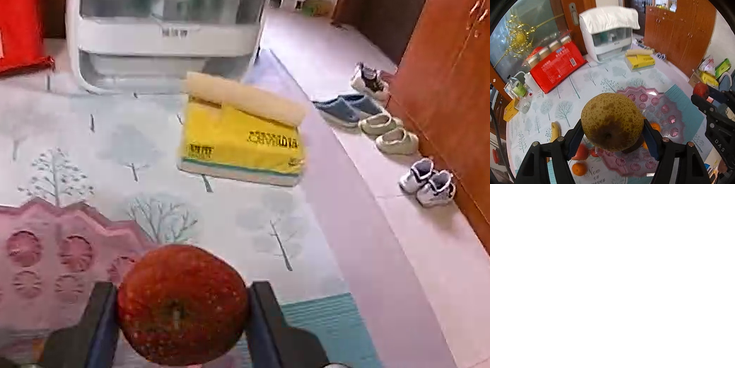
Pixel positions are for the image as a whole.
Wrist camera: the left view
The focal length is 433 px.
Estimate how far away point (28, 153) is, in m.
0.47
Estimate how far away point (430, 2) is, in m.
1.73
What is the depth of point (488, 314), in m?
1.26
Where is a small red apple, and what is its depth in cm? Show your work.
Pixel: (185, 304)
Opposite edges: (119, 307), (248, 303)
Size in pixels = √((248 - 119)² + (307 - 303)²) = 129 px
Real size ≈ 3.3 cm
Depth = focal length · real size / size in pixels = 433 · 3.3 / 129 = 11.1 cm
